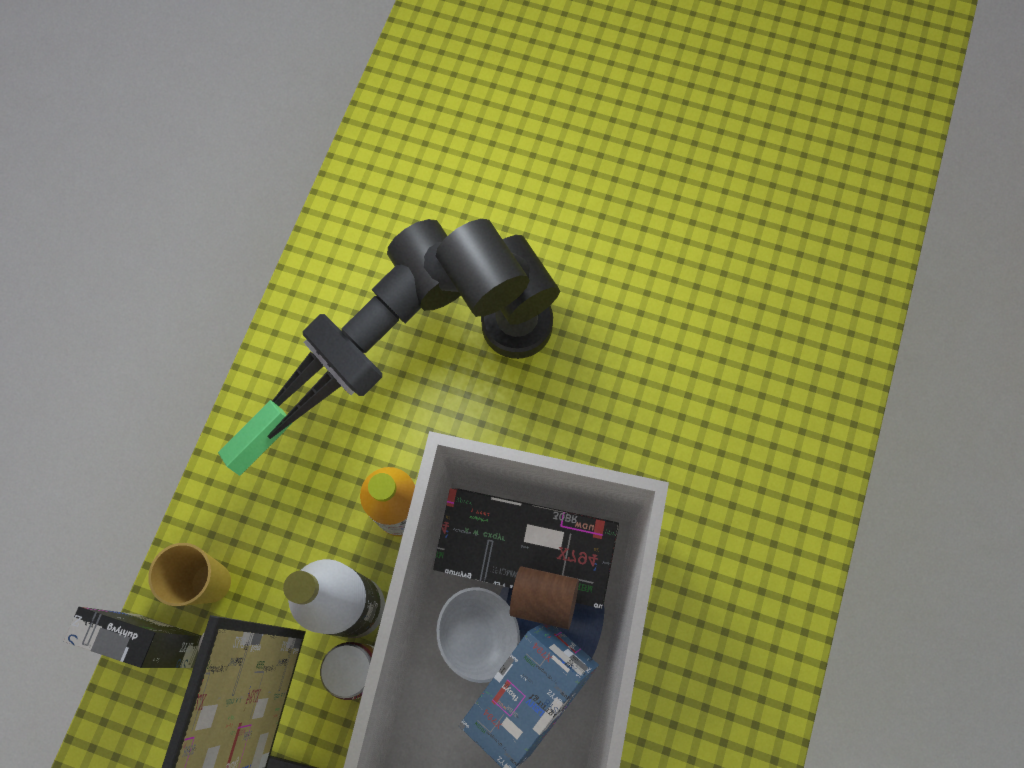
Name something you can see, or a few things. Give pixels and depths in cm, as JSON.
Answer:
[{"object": "bowl", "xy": [476, 634], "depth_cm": 102.2}, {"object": "jar", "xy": [346, 669], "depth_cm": 101.8}]

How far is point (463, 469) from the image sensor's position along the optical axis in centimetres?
108.0

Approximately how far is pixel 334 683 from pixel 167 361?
1234 mm

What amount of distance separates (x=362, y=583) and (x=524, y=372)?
1.234 ft

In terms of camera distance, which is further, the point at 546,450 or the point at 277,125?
the point at 277,125

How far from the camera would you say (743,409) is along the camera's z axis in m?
1.214

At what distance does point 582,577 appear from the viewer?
1009 millimetres

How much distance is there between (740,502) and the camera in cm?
117.8

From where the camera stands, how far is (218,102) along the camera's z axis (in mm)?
2234

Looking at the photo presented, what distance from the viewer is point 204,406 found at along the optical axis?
2.007 metres

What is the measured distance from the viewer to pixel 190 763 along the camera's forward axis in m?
0.757

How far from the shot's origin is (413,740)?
1.094 m

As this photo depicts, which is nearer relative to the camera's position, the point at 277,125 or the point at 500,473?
the point at 500,473

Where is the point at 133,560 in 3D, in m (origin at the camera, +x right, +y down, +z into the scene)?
(-0.790, 0.368, 1.910)

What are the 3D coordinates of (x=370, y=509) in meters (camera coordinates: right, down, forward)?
(-0.162, 0.144, 1.048)

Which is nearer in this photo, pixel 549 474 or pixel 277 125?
pixel 549 474

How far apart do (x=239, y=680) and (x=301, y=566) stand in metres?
0.321

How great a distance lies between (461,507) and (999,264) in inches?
64.08
